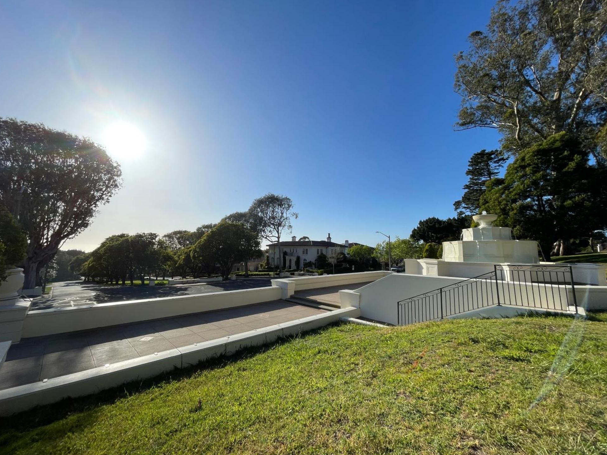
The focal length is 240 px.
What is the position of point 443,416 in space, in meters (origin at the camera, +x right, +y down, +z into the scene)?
(1.29, 1.75, 2.25)

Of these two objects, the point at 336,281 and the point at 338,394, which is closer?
the point at 338,394

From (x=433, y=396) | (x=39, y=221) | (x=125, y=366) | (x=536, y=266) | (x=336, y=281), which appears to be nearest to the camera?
(x=433, y=396)

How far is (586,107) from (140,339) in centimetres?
3026

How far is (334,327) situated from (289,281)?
405 centimetres

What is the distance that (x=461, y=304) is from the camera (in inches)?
306

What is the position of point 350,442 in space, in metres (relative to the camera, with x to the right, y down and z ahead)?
(0.40, 1.84, 2.08)

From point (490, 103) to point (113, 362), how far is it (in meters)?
30.0

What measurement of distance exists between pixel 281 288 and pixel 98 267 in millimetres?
30730

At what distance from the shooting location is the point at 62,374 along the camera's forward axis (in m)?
3.71

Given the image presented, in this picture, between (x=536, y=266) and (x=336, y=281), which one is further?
(x=336, y=281)

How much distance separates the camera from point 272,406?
275 centimetres

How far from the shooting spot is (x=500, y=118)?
2188 centimetres

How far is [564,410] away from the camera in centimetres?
208

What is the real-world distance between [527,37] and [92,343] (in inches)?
1175

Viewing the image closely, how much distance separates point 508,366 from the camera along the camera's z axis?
9.83 ft

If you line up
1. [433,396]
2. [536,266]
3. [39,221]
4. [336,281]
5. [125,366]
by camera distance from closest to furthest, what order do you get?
[433,396] < [125,366] < [536,266] < [336,281] < [39,221]

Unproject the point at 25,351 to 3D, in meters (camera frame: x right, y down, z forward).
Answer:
(-5.14, 2.29, 4.41)

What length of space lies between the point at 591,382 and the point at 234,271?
183ft

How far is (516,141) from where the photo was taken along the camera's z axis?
19.9 metres

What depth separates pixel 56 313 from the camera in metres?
5.33

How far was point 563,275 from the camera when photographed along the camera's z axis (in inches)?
231

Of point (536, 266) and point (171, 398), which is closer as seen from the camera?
point (171, 398)
